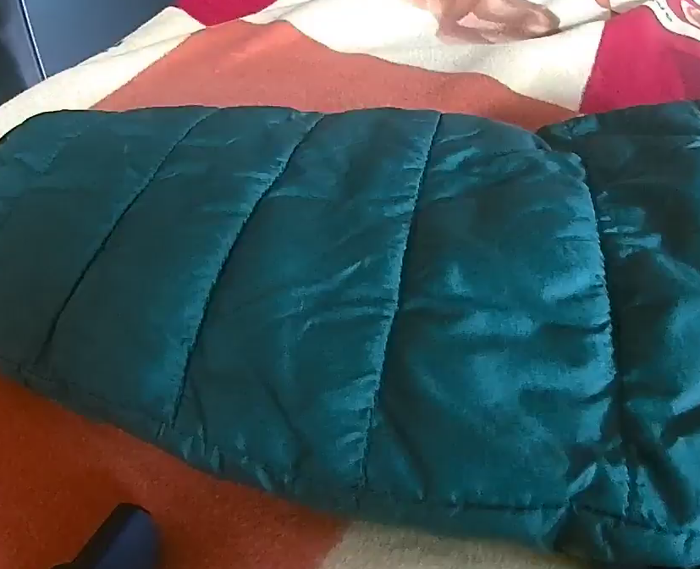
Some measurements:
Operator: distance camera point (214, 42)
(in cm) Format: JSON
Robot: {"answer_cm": 30.3}
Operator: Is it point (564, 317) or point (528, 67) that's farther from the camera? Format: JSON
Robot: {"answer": "point (528, 67)"}
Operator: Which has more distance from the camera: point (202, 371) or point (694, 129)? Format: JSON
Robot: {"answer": "point (694, 129)"}
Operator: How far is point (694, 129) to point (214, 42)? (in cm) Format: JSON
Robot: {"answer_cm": 27.5}
